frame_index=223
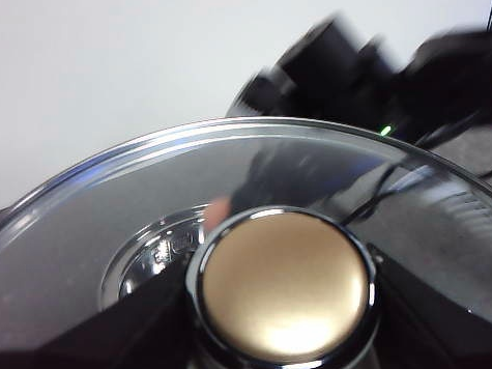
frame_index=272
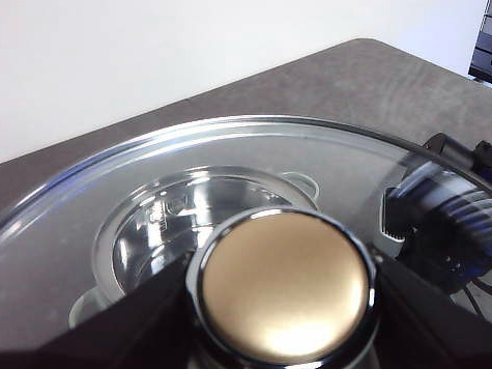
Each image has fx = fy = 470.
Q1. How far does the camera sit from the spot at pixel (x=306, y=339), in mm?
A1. 91 mm

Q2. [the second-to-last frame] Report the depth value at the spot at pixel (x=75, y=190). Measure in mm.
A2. 181 mm

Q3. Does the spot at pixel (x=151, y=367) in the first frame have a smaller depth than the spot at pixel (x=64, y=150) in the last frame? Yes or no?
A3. yes

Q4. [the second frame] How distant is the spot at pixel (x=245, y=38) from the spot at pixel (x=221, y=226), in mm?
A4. 958 mm

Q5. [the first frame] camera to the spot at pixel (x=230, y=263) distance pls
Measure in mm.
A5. 101 mm

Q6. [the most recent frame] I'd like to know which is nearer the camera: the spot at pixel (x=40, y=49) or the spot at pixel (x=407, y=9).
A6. the spot at pixel (x=40, y=49)

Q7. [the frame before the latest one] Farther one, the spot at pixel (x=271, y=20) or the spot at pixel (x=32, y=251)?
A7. the spot at pixel (x=271, y=20)

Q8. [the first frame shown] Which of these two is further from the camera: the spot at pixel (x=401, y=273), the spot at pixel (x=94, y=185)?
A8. the spot at pixel (x=94, y=185)

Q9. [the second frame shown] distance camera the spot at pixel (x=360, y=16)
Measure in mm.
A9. 1202 mm

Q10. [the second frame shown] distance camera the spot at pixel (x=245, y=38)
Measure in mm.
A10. 1011 mm

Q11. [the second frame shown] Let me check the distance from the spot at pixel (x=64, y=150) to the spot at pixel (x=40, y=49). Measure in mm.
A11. 180 mm

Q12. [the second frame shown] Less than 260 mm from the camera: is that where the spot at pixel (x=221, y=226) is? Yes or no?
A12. yes

